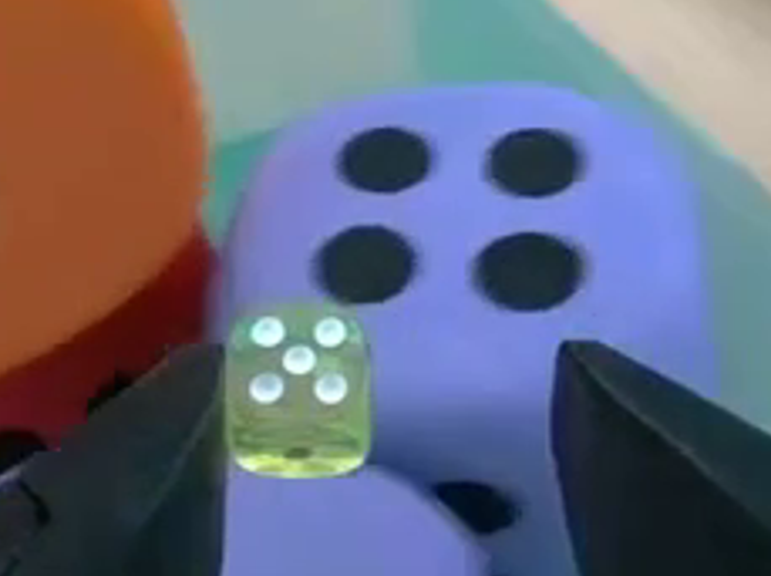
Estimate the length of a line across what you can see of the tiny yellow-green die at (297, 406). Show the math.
Actual size ≈ 1.7 cm
Endpoints: (293, 305), (301, 477)
Size in pixels = √((301 − 293)² + (477 − 305)²) = 172 px
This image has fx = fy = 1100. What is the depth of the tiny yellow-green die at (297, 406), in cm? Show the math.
Distance from the camera = focal length × actual size / size in pixels = 1100 × 1.7 / 172 = 10.9 cm
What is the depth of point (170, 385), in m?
0.09
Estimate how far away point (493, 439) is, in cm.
15.9
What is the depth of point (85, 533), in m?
0.07
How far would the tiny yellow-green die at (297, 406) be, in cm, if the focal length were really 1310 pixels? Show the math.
Distance from the camera = focal length × actual size / size in pixels = 1310 × 1.7 / 172 = 12.9 cm
